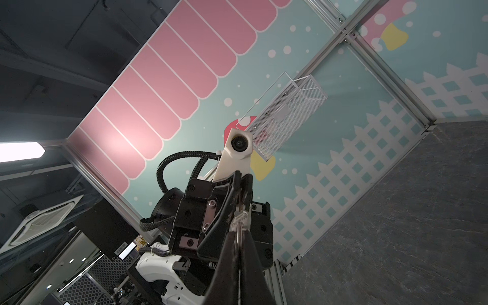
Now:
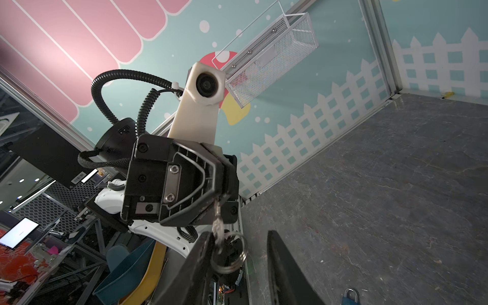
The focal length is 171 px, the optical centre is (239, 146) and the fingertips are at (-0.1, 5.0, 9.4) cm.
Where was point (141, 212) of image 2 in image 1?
[184, 246]
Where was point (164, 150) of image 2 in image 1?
[206, 190]
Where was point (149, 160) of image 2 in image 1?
[194, 198]
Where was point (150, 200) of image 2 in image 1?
[192, 235]
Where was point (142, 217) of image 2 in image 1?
[183, 251]
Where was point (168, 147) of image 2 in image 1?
[209, 188]
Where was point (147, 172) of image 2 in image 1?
[192, 209]
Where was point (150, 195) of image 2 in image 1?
[192, 228]
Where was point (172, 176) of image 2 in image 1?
[210, 210]
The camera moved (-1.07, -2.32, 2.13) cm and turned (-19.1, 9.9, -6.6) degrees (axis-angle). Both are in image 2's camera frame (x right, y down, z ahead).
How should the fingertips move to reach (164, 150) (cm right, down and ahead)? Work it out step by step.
In image 1: (206, 190)
Lens distortion: small, but non-square pixels can throw off triangulation
Depth ≈ 14.7 cm
Right of the camera = (x − centre x) × depth ÷ focal length = (164 − 239) × 14.7 ÷ 171 = -6.4 cm
Down from the camera = (y − centre y) × depth ÷ focal length = (150 − 146) × 14.7 ÷ 171 = 0.3 cm
Offset = (right, down, depth) − fingertips = (-6.4, 0.3, 14.7) − (-0.1, 5.0, 9.4) = (-6.3, -4.7, 5.3) cm
Between the fingers? no
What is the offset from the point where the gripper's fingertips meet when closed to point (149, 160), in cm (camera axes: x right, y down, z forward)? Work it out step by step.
In image 1: (194, 198)
Lens distortion: small, but non-square pixels can throw off triangulation
Depth ≈ 14.3 cm
Right of the camera = (x − centre x) × depth ÷ focal length = (149 − 239) × 14.3 ÷ 171 = -7.5 cm
Down from the camera = (y − centre y) × depth ÷ focal length = (160 − 146) × 14.3 ÷ 171 = 1.2 cm
Offset = (right, down, depth) − fingertips = (-7.5, 1.2, 14.3) − (-0.1, 5.0, 9.4) = (-7.4, -3.8, 4.9) cm
Between the fingers? no
